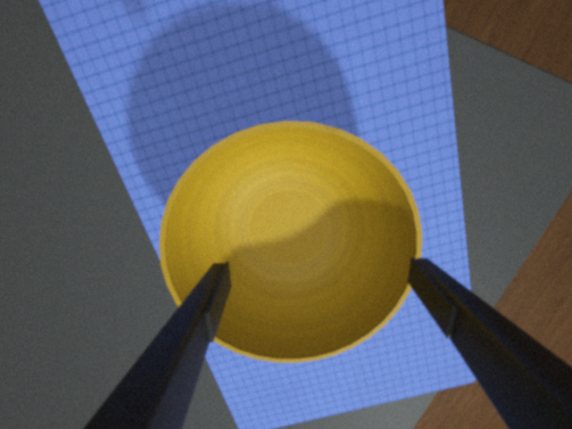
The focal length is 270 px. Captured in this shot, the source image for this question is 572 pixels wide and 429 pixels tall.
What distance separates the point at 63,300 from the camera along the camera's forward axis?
0.706 ft

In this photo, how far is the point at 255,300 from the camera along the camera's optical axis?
0.196 meters

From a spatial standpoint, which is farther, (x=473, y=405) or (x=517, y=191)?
(x=473, y=405)

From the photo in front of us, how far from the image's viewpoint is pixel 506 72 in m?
0.173

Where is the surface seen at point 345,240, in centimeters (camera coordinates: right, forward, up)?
(4.3, 19.7, -1.9)

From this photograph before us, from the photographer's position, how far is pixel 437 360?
0.786 ft

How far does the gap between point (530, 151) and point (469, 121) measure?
0.168 feet

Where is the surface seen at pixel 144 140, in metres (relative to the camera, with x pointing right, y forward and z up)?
(-0.094, 0.181, 0.049)

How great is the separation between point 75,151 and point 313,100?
16.2 cm

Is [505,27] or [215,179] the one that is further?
[505,27]

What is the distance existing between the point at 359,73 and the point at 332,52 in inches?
0.83

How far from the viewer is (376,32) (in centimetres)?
16.5

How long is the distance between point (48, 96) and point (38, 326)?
180mm

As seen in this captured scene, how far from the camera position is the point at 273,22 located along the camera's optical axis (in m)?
0.162

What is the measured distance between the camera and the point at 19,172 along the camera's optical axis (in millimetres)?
185

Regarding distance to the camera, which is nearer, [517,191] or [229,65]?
[229,65]

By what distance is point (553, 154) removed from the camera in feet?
0.620
